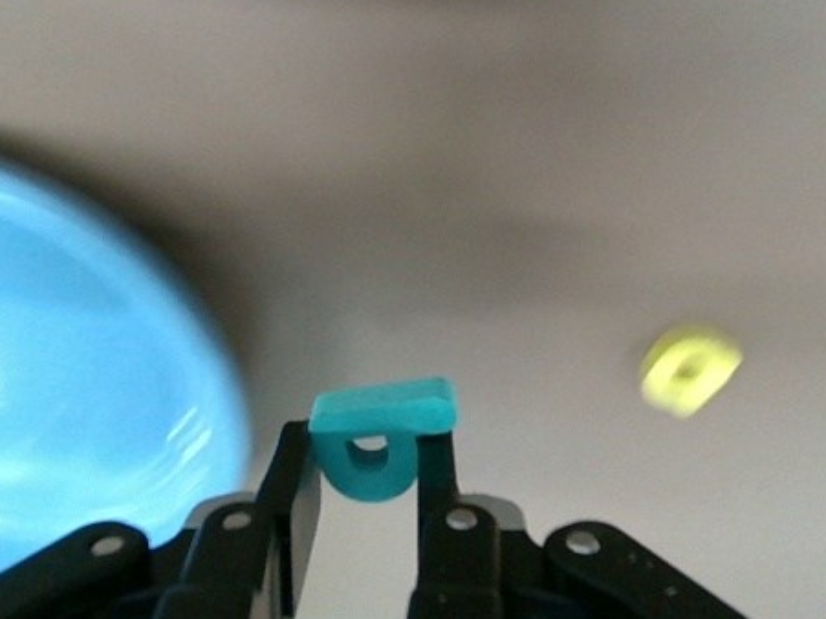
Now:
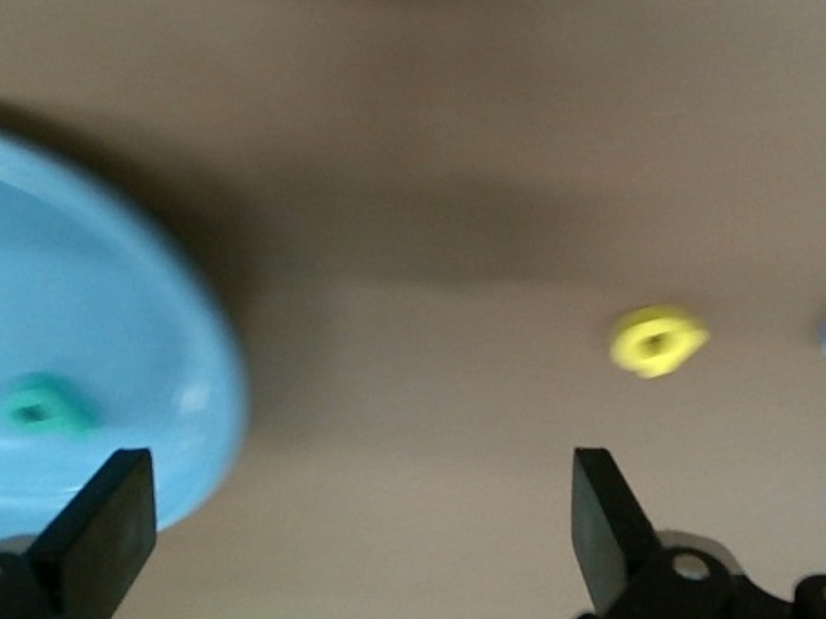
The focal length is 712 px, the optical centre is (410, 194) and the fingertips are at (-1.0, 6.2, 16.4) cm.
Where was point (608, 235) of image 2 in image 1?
[635, 256]
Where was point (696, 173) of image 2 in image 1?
[731, 187]
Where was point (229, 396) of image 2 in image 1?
[231, 435]
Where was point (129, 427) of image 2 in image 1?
[129, 466]
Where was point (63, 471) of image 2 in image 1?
[67, 505]
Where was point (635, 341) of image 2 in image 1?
[666, 371]
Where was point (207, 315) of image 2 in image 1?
[210, 351]
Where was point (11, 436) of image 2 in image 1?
[18, 467]
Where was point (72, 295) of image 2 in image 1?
[70, 330]
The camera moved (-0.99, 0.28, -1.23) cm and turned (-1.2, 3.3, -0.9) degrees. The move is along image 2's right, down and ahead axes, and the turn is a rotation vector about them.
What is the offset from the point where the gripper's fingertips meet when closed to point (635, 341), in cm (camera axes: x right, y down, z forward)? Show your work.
Match in image 1: (666, 371)
Lens distortion: small
With the camera's turn undone = (666, 371) rotated by (1.2, -3.3, 0.9) degrees = (617, 356)
Shift in x = 617 - 635 = -18 px
Pixels from centre = 617 - 410 = 207 px
Depth = (focal length × move right - pixels from centre × move ahead) / shift = (712 × (-0.99) - 207 × (-1.23)) / (-18) = (-704.88 - (-254.61)) / (-18) = -450.27 / (-18) = 25.0 cm
Right of the camera = (x - centre x) × depth / focal length = (635 - 410) × 25.0 / 712 = 7.9 cm
Down from the camera = (y - centre y) × depth / focal length = (341 - 194) × 25.0 / 712 = 5.2 cm
From the fingertips = (right, down, depth) - fingertips = (7.9, 5.2, 25.0) - (-1.0, 6.2, 16.4) = (8.9, -1.0, 8.6) cm
Is that point where the fingertips would close? no
